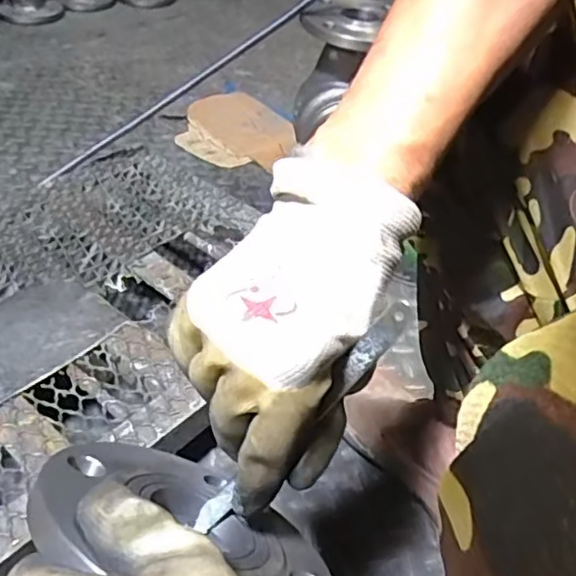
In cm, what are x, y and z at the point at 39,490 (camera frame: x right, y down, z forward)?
(-11.2, 9.1, 26.5)

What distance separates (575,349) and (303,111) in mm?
826

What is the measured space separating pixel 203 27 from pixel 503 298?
55.99 inches

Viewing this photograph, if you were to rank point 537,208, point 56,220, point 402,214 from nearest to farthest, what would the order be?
point 402,214, point 537,208, point 56,220

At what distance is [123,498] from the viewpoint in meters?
0.240

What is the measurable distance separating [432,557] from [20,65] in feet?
4.197

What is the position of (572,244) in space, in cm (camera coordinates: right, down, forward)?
(18.6, -2.7, 39.9)

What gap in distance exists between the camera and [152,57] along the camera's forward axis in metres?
1.414

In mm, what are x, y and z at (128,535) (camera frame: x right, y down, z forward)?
(-61, 95, 225)

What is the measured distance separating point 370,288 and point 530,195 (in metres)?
0.201

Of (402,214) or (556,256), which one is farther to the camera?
(556,256)

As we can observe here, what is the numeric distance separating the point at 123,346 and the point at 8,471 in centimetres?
15.7

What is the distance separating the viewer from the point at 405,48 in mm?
277

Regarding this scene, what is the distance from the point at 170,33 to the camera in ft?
5.115

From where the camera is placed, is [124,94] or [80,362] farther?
[124,94]

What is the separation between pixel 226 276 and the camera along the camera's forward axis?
26.1cm

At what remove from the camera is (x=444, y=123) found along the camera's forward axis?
0.875 ft

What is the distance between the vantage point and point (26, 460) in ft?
1.603

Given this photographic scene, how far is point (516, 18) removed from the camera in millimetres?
276

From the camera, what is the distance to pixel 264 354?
0.759 ft

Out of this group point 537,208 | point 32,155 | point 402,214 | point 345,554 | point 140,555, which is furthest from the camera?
point 32,155

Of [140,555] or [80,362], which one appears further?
[80,362]

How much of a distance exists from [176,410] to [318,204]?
1.087 ft
